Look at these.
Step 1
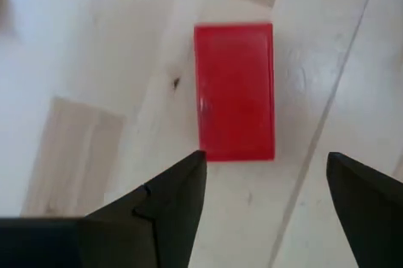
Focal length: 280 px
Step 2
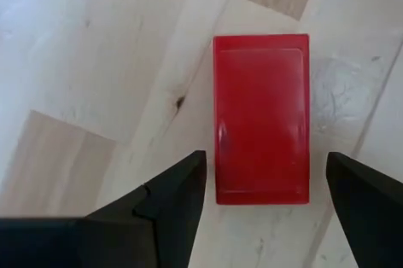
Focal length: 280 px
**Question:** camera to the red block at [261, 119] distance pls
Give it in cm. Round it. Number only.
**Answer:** 10

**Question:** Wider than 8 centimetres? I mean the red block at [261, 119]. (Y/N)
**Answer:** N

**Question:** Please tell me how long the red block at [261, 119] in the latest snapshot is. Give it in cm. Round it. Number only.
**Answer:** 6

